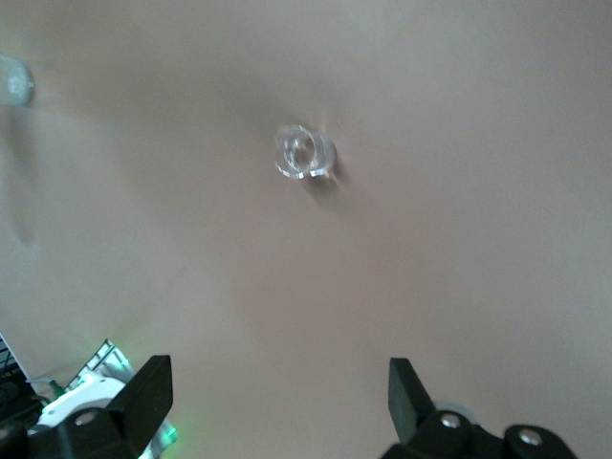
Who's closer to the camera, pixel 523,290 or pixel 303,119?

Pixel 523,290

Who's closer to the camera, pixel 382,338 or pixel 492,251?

Pixel 492,251

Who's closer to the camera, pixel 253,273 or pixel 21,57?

Pixel 253,273

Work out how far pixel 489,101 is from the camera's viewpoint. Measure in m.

Approx. 0.337 m

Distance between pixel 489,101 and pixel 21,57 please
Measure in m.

Approx. 0.689 m

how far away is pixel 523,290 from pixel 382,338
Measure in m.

Approx. 0.154 m

